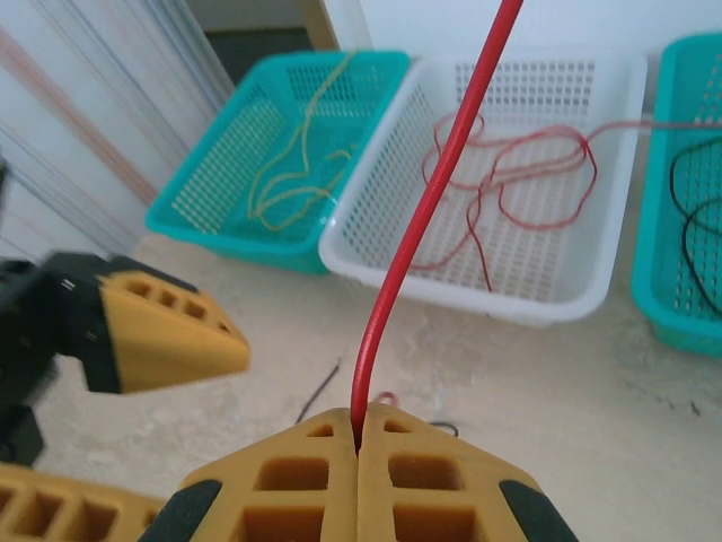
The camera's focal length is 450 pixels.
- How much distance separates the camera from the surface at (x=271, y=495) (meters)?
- 0.061 meters or so.
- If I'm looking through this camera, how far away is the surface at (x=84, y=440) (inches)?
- Close to 21.1 inches.
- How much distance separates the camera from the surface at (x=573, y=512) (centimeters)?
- 35.7 centimeters.
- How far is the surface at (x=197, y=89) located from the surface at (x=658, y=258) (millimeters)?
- About 778 millimeters.
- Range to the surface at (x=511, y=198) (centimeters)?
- Estimated at 53.7 centimeters.
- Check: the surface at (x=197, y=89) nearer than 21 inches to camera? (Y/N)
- N
